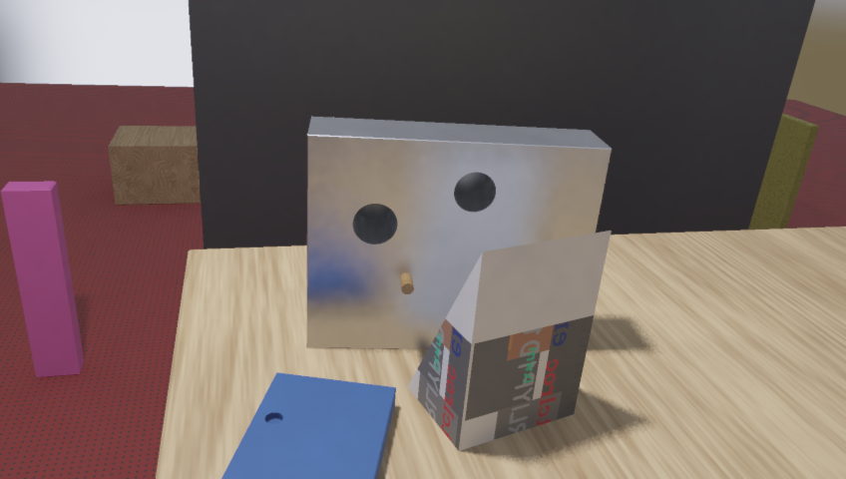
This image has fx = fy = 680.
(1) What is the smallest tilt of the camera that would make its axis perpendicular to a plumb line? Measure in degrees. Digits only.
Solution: 24
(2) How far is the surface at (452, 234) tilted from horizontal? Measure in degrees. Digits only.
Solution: 90
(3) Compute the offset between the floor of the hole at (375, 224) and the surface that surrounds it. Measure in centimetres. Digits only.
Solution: 4
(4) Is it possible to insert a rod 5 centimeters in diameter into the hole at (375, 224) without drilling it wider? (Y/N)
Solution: N
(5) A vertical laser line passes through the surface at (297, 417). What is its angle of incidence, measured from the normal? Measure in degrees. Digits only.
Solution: 0
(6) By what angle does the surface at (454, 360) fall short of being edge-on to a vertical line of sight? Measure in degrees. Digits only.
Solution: 0
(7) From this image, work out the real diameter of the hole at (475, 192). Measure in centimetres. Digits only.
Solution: 3
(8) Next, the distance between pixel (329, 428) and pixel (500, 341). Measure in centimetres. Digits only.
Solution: 10
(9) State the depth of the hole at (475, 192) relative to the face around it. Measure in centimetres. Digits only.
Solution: 3
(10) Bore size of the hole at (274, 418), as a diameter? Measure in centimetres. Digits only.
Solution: 1
